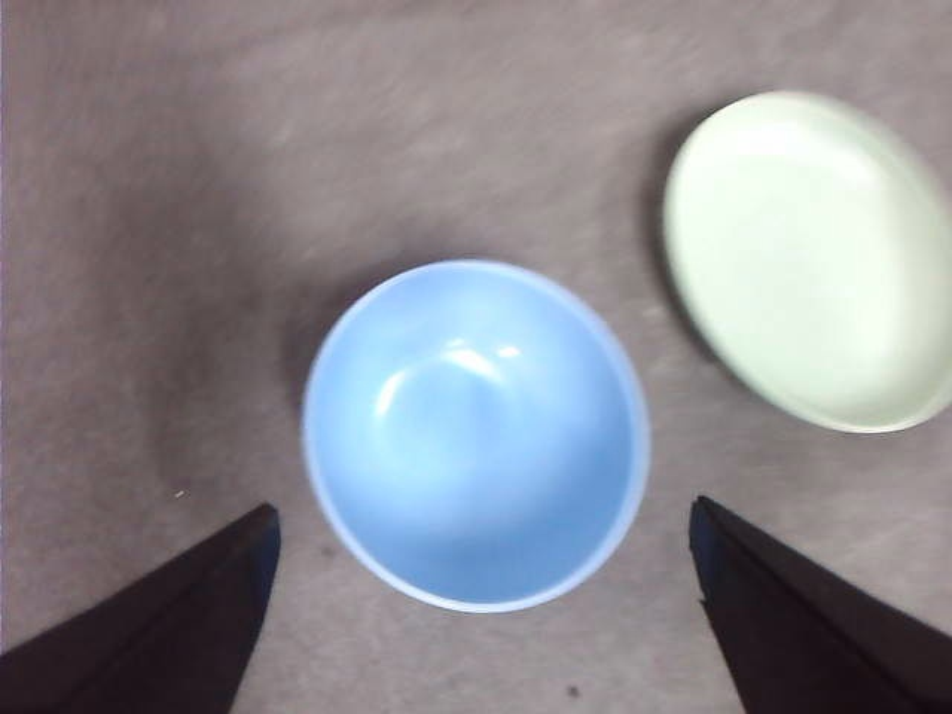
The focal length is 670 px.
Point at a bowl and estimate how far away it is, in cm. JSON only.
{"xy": [476, 432], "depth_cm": 30.8}
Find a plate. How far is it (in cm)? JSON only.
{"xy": [817, 258], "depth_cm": 39.9}
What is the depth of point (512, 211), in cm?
35.3
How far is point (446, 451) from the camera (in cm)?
30.3
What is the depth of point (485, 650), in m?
0.295
